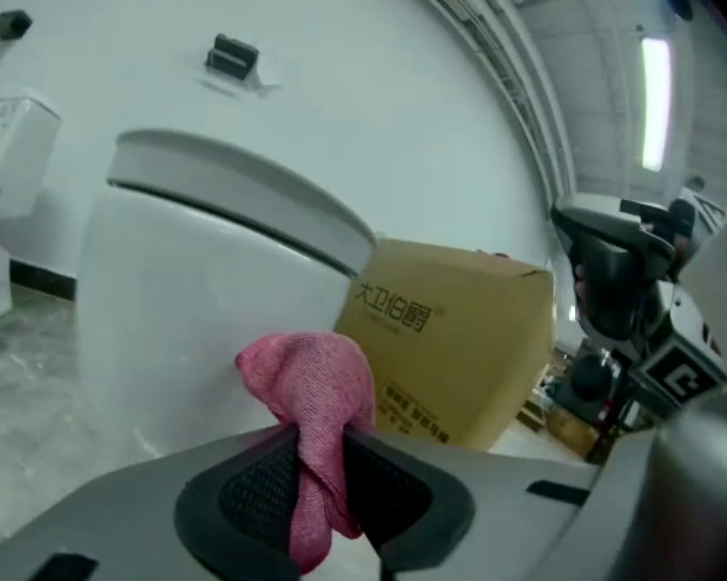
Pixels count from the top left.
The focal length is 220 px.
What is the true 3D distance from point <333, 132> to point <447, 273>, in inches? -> About 30 in.
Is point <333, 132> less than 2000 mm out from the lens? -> Yes.
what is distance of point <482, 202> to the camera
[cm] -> About 161 cm.
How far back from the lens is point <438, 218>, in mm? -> About 1349 mm.
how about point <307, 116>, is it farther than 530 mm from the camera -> Yes.
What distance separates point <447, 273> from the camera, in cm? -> About 61 cm.
